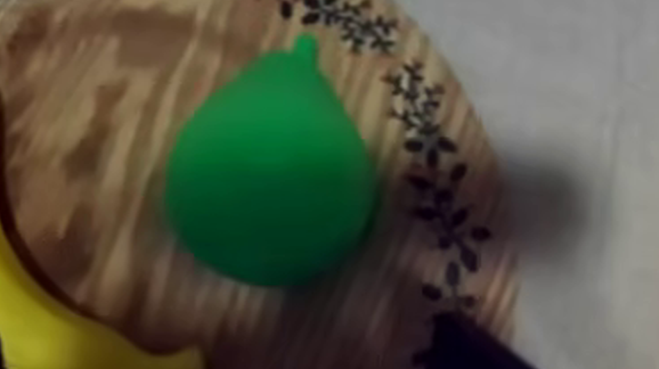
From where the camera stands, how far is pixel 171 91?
0.847 feet

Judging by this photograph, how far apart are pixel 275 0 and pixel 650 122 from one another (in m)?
0.155

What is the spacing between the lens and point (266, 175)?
0.634ft

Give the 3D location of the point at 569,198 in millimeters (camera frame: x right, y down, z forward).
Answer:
(90, 5, 248)

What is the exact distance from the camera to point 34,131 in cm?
25.8

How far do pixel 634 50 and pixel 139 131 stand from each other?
0.200 metres

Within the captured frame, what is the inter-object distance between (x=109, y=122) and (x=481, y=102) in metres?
0.142

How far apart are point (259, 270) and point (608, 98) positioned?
0.502 feet

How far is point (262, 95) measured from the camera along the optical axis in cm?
20.2

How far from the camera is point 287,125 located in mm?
196

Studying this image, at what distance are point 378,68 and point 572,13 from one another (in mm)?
88

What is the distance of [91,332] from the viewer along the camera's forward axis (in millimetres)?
218

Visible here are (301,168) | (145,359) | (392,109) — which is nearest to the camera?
(301,168)

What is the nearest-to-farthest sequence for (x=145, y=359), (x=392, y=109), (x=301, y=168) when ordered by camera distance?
(x=301, y=168)
(x=145, y=359)
(x=392, y=109)

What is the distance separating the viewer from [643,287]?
0.787 feet

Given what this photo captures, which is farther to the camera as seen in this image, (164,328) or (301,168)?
(164,328)

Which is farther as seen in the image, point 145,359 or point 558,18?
point 558,18

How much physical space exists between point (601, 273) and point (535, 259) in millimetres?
27

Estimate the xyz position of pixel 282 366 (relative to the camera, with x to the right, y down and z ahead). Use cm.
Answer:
(-1.6, 6.3, 23.4)

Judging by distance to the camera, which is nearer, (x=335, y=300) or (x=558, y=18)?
(x=335, y=300)

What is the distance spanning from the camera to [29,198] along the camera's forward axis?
25.2cm

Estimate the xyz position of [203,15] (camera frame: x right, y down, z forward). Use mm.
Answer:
(-48, -66, 260)

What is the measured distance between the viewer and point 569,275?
0.794 ft
